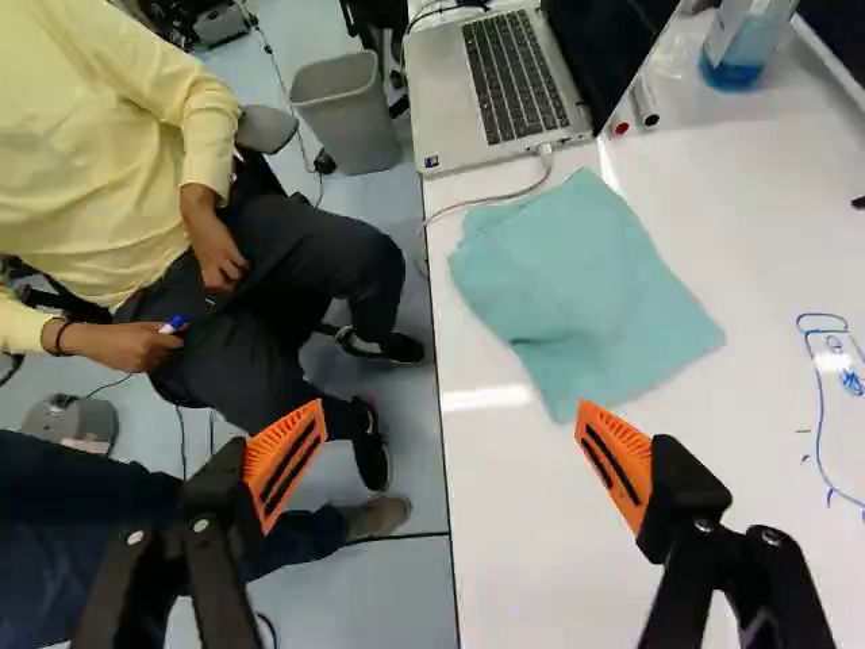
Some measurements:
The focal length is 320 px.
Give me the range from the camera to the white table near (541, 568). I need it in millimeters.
257 millimeters, roughly.
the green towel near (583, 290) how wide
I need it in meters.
Approximately 0.176 meters.
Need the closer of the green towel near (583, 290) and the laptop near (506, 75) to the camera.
the green towel
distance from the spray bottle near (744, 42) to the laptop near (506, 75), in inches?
Best guess: 10.9 inches.
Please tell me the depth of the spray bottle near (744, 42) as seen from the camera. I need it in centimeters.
34.7 centimeters.
